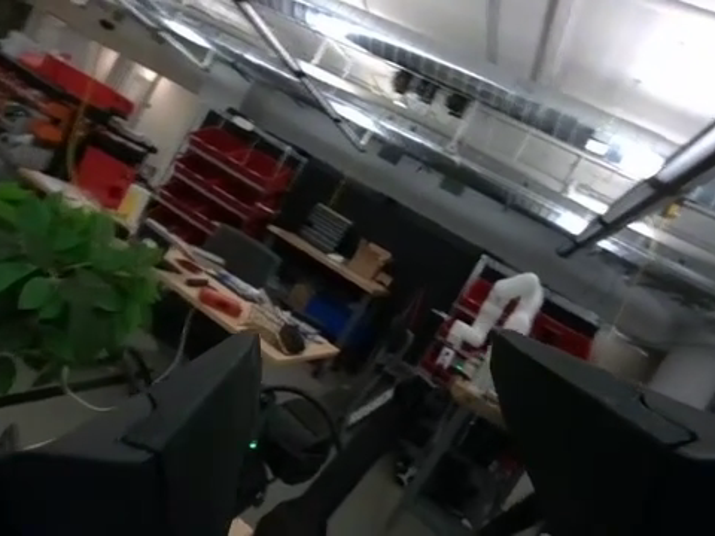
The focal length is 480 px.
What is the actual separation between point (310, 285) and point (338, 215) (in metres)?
0.757

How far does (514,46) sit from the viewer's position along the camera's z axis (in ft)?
11.132

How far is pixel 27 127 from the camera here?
2.481m

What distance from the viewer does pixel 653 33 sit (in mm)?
2725

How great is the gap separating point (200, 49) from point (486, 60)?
3.076 m

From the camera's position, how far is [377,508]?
2.855 meters

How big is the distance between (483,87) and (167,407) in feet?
12.772

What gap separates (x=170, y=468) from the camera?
60 millimetres

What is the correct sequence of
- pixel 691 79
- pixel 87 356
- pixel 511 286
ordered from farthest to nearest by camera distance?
pixel 691 79, pixel 511 286, pixel 87 356

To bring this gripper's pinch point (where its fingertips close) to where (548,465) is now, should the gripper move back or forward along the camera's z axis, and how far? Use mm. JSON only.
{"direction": "back", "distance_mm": 24}

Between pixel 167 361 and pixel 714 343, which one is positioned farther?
pixel 714 343

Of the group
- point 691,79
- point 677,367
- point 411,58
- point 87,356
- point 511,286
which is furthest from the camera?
point 677,367

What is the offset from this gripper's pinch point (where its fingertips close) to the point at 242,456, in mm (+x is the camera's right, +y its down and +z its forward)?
(-27, 16, -20)

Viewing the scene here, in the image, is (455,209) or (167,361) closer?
(167,361)

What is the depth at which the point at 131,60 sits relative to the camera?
4867 millimetres

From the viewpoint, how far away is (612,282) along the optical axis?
15.299 feet

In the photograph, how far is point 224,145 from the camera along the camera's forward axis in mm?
4636

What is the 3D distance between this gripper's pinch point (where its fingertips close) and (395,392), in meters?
0.528

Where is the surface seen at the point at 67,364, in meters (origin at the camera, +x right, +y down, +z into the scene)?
(-0.235, 0.078, 0.378)

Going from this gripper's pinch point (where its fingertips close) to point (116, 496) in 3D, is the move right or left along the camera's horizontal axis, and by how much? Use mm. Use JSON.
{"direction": "left", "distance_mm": 30}

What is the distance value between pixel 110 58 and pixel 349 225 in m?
2.997

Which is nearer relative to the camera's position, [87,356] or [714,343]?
[87,356]

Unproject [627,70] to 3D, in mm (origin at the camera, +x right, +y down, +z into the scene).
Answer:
(1693, -1239, 3093)

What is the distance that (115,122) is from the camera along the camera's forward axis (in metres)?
2.908

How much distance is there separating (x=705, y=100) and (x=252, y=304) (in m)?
2.932

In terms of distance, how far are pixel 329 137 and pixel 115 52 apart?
2365 millimetres

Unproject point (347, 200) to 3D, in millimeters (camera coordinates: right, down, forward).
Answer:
(-105, -685, 4903)
